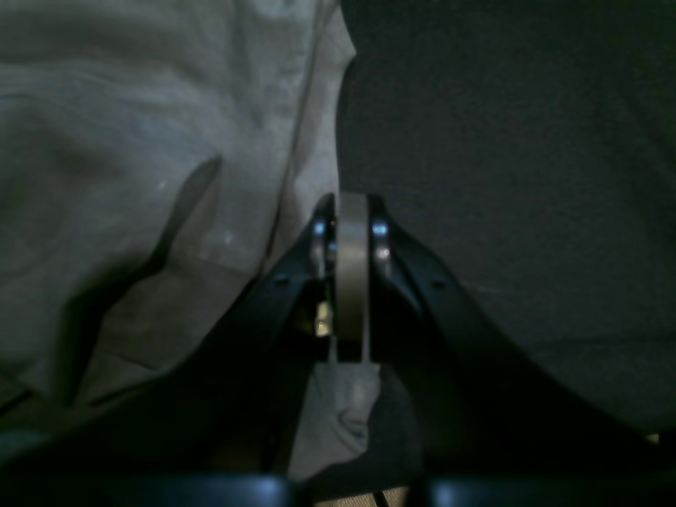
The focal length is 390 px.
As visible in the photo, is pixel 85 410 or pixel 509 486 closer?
pixel 509 486

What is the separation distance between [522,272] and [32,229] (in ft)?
0.698

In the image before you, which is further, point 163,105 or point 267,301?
point 163,105

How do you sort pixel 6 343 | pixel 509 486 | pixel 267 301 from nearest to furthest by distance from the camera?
pixel 509 486 < pixel 267 301 < pixel 6 343

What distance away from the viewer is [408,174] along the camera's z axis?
7.15 inches

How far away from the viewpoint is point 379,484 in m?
0.177

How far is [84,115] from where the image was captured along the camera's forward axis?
15.6cm

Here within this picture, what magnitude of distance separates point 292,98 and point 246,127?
2.4 cm

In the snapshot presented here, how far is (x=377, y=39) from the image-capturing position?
0.591ft

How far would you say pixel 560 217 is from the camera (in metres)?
0.193

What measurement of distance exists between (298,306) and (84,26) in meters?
0.164

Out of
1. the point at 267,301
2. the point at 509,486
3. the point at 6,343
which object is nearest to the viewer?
the point at 509,486

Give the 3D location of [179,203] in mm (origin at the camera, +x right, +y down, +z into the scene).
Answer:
(-63, -20, 159)

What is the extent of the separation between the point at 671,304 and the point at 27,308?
0.305 m

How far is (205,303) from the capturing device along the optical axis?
167 millimetres

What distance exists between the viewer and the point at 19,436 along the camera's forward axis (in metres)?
0.155

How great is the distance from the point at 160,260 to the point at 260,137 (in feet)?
0.220

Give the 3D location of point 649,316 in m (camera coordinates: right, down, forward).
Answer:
(0.170, 0.034, 0.200)

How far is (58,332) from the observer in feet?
0.495

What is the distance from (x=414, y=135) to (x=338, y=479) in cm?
16.2

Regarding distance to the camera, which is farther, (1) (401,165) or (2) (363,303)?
(1) (401,165)

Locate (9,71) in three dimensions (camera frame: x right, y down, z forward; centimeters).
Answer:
(-12.7, -7.1, 15.5)

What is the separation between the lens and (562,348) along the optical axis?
0.192 meters
